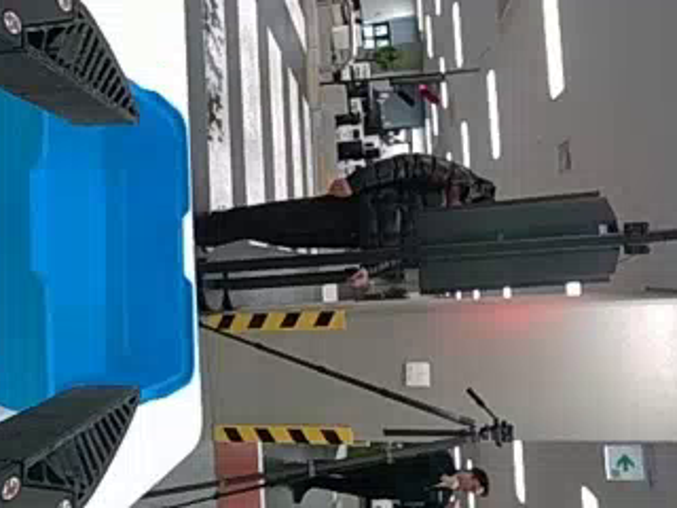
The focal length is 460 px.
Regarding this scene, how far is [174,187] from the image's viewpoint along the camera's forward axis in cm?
53.5

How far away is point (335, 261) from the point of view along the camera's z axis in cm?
178.2

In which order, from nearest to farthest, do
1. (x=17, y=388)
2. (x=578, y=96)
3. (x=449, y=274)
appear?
(x=17, y=388) < (x=449, y=274) < (x=578, y=96)

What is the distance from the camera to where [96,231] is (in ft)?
1.589

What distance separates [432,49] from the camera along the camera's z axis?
6.711m

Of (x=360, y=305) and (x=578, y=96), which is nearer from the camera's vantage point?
(x=360, y=305)

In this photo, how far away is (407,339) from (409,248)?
0.914 m

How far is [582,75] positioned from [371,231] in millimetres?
2867

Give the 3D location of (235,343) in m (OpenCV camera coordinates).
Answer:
(-0.595, 0.517, 2.611)

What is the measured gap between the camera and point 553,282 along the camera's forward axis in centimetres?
182.3

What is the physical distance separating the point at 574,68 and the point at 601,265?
317.2 cm

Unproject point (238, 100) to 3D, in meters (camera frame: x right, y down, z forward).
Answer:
(-0.766, -1.162, 3.421)

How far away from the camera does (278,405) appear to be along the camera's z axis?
2569 millimetres

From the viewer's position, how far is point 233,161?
10.723 ft

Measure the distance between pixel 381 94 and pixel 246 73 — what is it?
10.739 feet

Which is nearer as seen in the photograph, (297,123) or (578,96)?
(578,96)

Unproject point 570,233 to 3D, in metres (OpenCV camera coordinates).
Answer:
(0.836, -0.073, 1.722)

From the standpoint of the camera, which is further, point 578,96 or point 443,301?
point 578,96

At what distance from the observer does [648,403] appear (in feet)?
7.703

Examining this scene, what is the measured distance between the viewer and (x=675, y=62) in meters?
2.867

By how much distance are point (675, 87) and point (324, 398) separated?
277.4 centimetres

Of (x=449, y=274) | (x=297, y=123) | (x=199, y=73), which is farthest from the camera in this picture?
(x=297, y=123)

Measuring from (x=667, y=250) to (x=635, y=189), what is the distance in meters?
0.554
